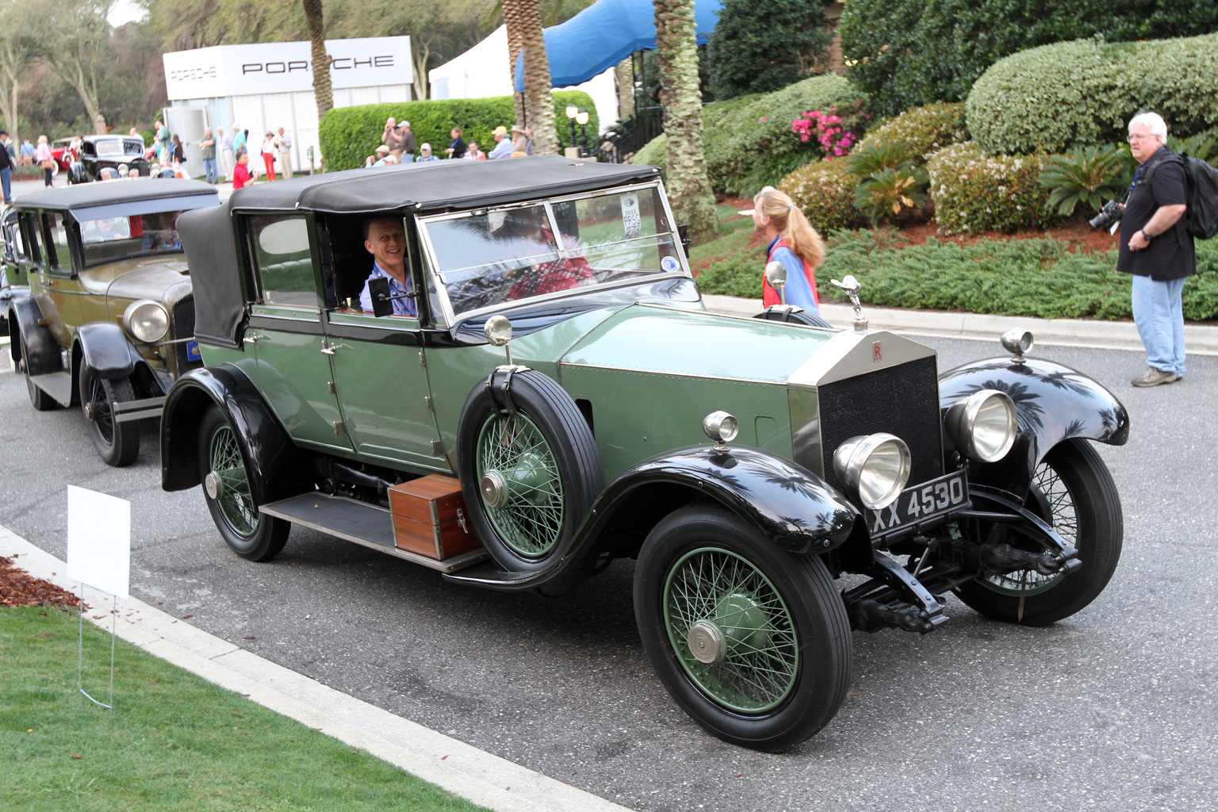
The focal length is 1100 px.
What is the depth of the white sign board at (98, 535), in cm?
382.0
